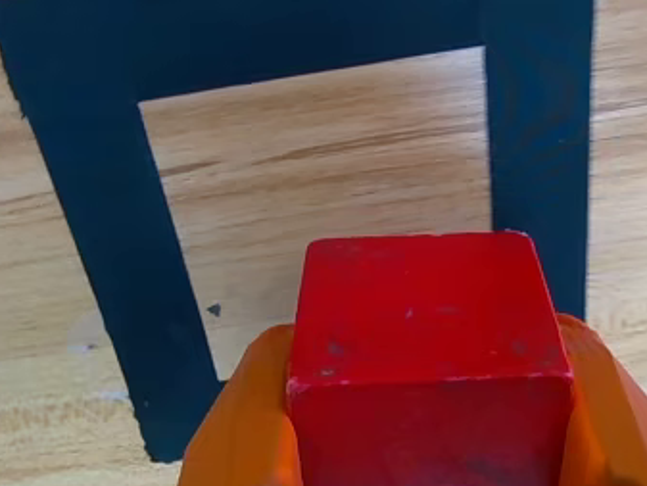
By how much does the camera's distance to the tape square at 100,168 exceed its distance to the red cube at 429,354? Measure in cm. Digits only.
3.7
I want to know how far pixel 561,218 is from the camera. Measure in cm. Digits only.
15.0
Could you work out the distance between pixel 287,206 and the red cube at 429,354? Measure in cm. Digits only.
5.2
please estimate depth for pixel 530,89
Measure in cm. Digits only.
13.9
